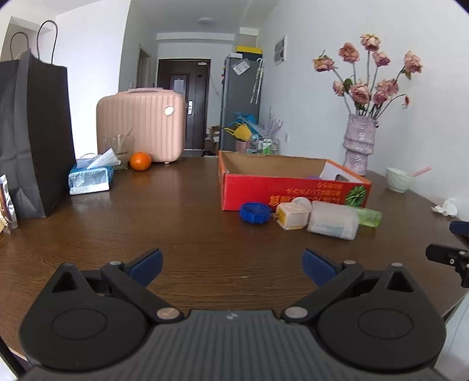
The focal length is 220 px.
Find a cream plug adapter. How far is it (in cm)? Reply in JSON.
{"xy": [292, 216], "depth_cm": 34.8}
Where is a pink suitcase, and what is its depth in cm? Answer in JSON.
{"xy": [142, 122], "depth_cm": 62.2}
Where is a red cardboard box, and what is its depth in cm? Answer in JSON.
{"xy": [292, 192], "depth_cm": 40.1}
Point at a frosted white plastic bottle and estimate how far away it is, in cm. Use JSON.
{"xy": [334, 224], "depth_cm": 32.4}
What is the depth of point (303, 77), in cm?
166.8
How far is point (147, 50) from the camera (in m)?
3.217
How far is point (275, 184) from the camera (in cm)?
39.1
